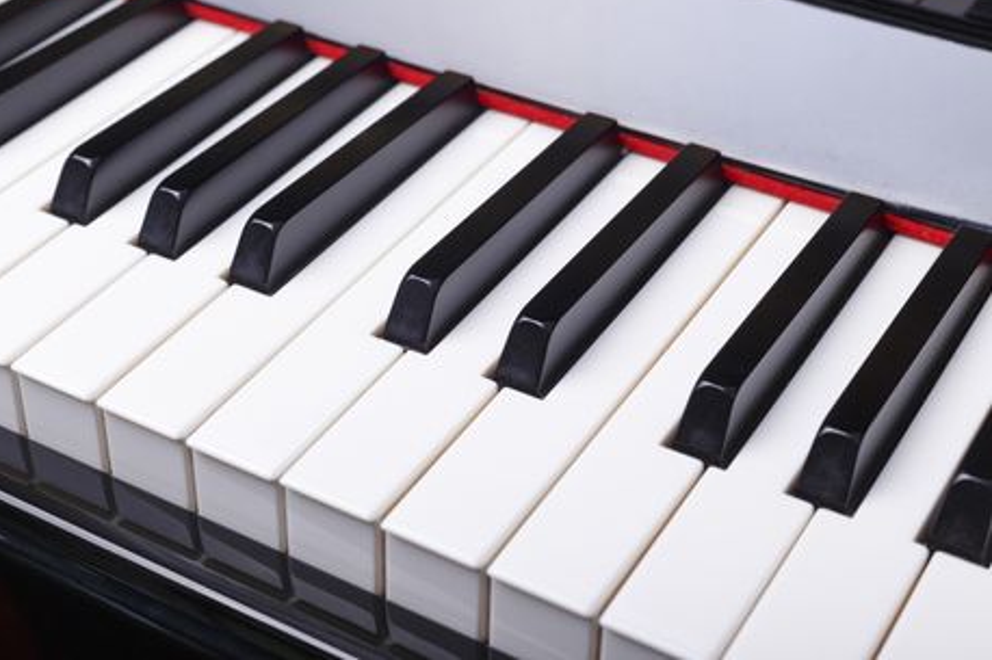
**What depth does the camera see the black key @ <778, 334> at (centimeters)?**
Approximately 60.0 centimeters.

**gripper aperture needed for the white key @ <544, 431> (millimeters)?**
20 millimeters or so.

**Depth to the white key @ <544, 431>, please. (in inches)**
I'd say 23.0 inches.

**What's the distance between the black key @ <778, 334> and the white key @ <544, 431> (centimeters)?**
Estimated: 5.9 centimeters.

